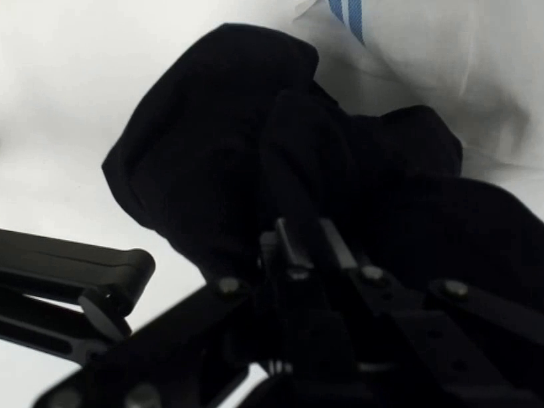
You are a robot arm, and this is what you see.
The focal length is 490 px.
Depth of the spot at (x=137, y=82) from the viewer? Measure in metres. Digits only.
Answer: 0.483
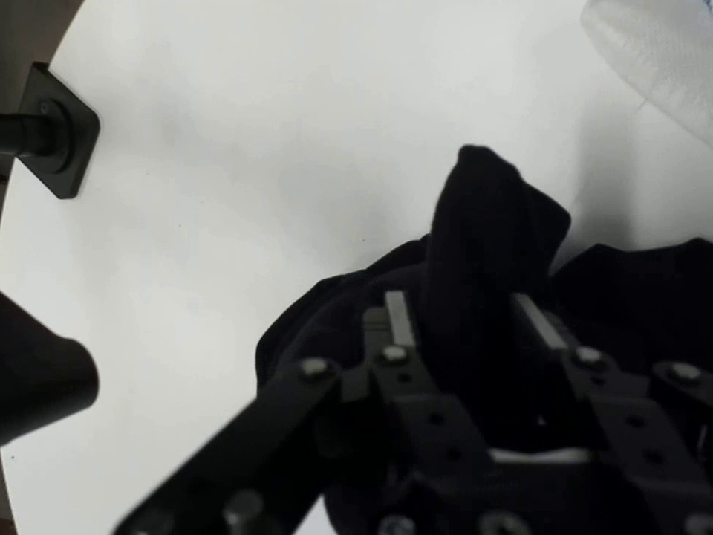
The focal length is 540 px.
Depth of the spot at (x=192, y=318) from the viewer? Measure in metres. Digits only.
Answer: 0.407
